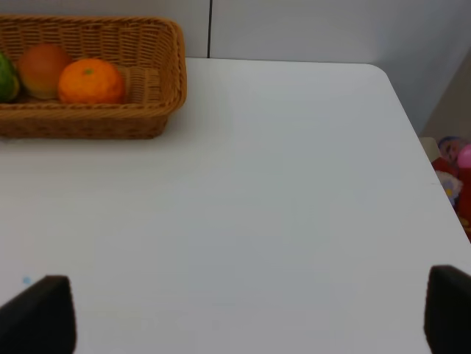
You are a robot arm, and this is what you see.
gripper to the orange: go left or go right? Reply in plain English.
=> Should be left.
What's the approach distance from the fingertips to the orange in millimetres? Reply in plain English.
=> Approx. 405 mm.
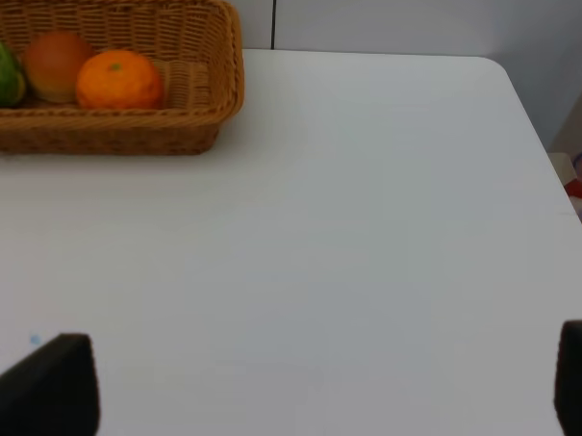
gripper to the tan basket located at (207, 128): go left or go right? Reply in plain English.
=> Should be left.
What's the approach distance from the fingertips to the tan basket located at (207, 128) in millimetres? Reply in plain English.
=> Approx. 384 mm.
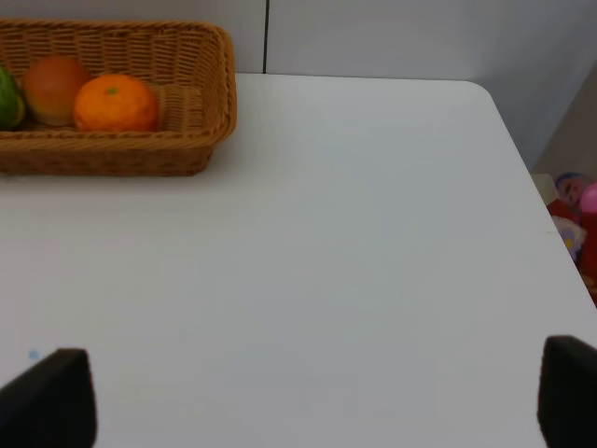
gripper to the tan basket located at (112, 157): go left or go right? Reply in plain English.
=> Should be left.
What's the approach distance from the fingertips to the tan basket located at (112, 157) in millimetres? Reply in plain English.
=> Approx. 383 mm.
